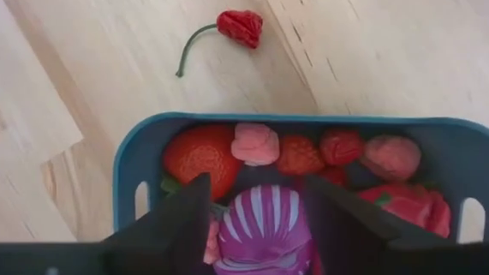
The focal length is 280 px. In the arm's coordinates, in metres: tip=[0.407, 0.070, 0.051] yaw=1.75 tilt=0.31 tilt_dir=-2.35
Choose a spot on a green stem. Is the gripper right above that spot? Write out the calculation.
Green stem: pixel (189, 44)
Going straight down, the gripper lands at: (268, 163)
Offset right in the picture ≈ -0.049 m
Offset up in the picture ≈ 0.066 m
Picture right, in the arm's axes = (cos(yaw), sin(yaw)) = (cos(1.75), sin(1.75)) = (-0.178, 0.984)
Picture up, in the arm's axes = (-sin(yaw), cos(yaw)) = (-0.984, -0.178)
Move = offset right × picture right + offset up × picture up = -0.049 × (-0.178, 0.984) + 0.066 × (-0.984, -0.178) = (-0.056, -0.060) m
Goal = tip + move = (0.407, 0.070) + (-0.056, -0.060) = (0.351, 0.010) m
Length of the move = √((-0.056)² + (-0.060)²) = 0.082 m
Lined up (within 0.02 m)? 0.082 ≥ 0.02, so no
